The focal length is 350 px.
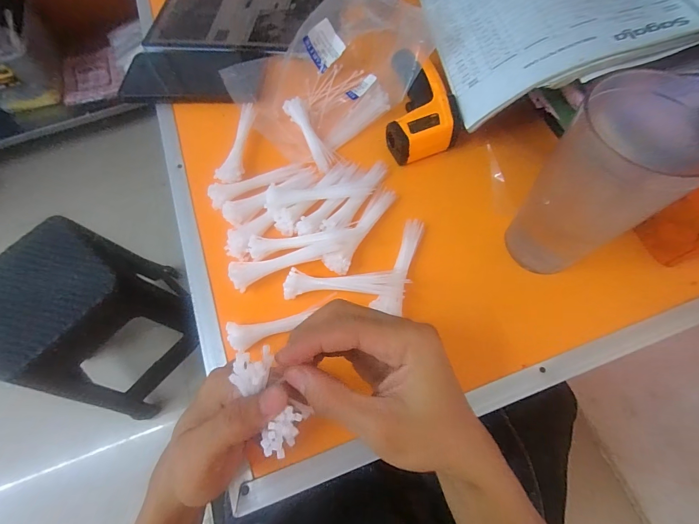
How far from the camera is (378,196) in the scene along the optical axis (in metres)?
0.344

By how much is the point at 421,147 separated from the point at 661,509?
1120 millimetres

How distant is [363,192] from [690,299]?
0.294 m

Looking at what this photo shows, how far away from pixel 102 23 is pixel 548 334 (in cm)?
194.5

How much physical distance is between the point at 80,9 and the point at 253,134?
64.19 inches

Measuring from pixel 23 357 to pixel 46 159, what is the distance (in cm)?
129.5

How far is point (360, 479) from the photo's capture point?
44.5cm

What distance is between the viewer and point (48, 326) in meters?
0.714

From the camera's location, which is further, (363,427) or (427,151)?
(427,151)

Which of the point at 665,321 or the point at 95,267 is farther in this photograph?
the point at 95,267

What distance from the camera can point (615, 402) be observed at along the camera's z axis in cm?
87.6

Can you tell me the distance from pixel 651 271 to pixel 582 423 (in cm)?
93.9

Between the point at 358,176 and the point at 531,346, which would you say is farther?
the point at 358,176

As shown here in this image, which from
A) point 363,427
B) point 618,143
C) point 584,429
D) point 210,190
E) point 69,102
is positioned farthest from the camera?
point 69,102

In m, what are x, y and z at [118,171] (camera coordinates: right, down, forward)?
(-1.096, -0.428, 1.664)

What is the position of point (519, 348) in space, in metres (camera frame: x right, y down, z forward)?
(0.139, 0.071, 0.288)

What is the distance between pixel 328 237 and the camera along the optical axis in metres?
0.316

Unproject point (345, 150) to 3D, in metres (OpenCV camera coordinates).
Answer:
(-0.004, -0.118, 0.372)

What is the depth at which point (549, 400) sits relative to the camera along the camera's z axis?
0.560m

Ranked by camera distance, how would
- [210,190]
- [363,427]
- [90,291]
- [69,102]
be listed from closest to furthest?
1. [363,427]
2. [210,190]
3. [90,291]
4. [69,102]

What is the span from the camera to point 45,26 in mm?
1370

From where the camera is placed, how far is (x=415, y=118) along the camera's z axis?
347 mm

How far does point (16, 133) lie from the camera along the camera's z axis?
1486 mm
